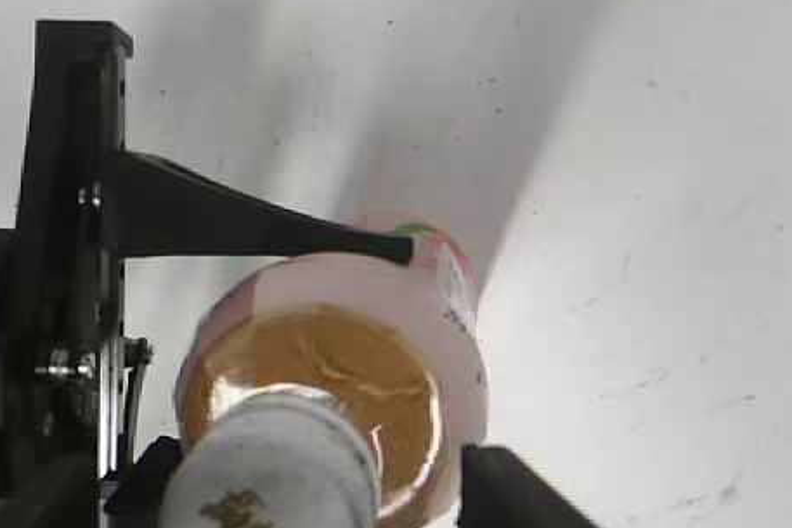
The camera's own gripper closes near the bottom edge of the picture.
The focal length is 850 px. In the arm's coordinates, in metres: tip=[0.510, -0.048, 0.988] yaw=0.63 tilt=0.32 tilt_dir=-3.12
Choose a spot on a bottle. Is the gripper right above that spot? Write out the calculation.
Bottle: pixel (423, 322)
Spot straight below the gripper: (280, 513)
Gap right in the picture ≈ 0.016 m
Gap up in the picture ≈ 0.018 m
Picture right, in the arm's axes = (cos(yaw), sin(yaw)) = (cos(0.63), sin(0.63)) = (0.808, 0.589)
Picture up, in the arm's axes = (-sin(yaw), cos(yaw)) = (-0.589, 0.808)
Move = gap right × picture right + gap up × picture up = 0.016 × (0.808, 0.589) + 0.018 × (-0.589, 0.808) = (0.002, 0.024) m
New position = tip + move = (0.510, -0.048) + (0.002, 0.024) = (0.512, -0.024) m
Length of the move = √(0.002² + 0.024²) = 0.024 m
Lined up (within 0.02 m)? 0.024 ≥ 0.02, so no
